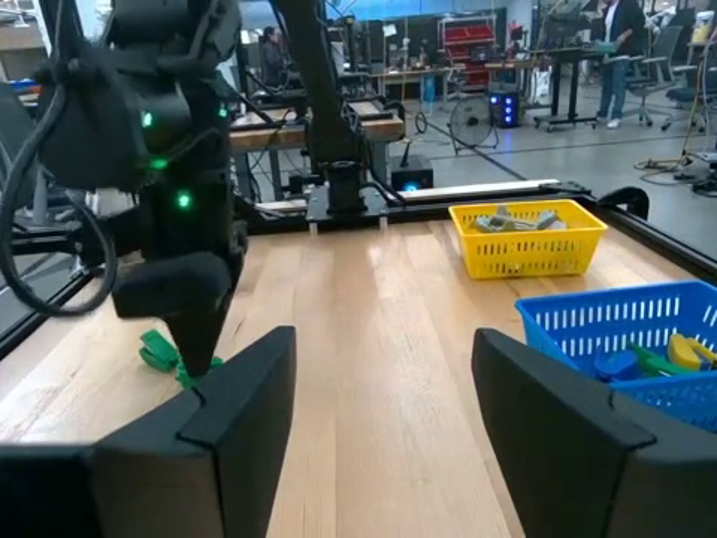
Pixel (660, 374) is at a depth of 37cm.
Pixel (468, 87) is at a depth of 395cm.
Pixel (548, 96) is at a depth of 424cm.
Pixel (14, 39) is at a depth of 350cm.
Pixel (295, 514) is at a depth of 29cm.
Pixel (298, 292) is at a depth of 57cm.
